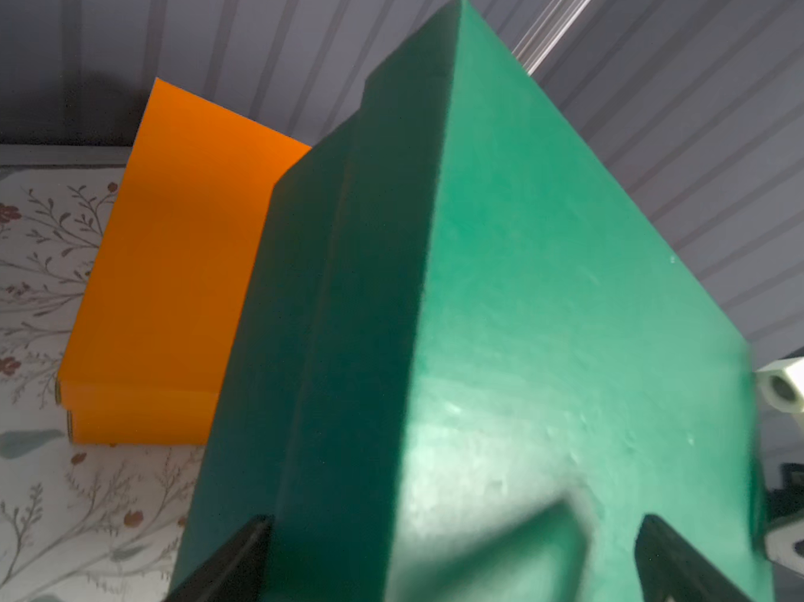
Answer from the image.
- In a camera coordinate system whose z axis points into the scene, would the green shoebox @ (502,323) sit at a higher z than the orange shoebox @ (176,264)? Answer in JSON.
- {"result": "no"}
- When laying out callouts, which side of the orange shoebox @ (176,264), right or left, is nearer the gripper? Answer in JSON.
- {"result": "right"}
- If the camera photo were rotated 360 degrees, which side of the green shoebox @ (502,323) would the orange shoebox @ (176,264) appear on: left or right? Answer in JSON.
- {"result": "left"}
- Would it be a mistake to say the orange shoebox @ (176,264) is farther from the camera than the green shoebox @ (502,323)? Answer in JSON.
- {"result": "no"}
